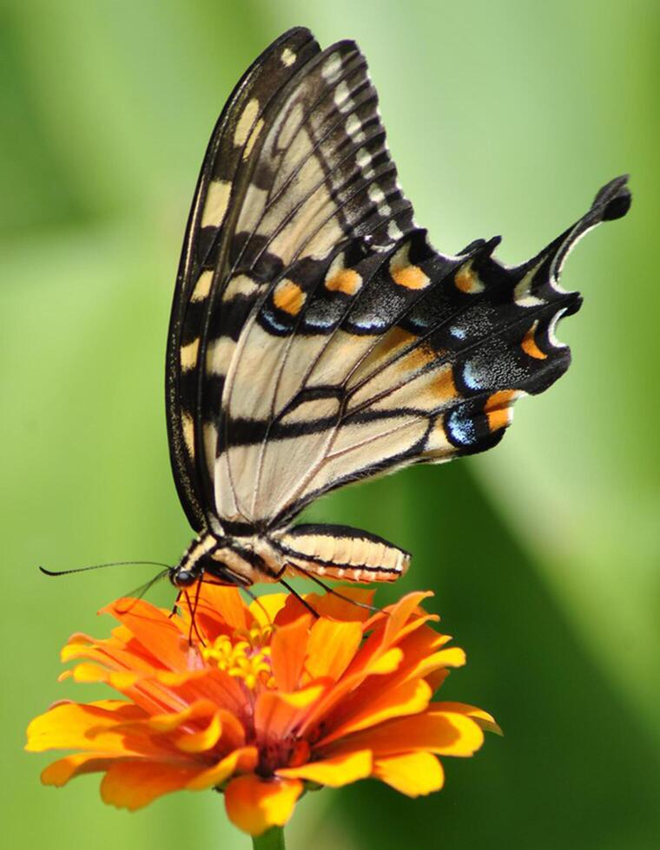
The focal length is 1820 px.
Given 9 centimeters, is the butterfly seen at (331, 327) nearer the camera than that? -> No.
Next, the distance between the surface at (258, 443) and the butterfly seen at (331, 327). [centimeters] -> ~1.6 centimeters.
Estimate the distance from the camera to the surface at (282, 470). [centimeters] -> ~20.2 centimeters.
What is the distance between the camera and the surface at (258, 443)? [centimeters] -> ~20.0 centimeters.
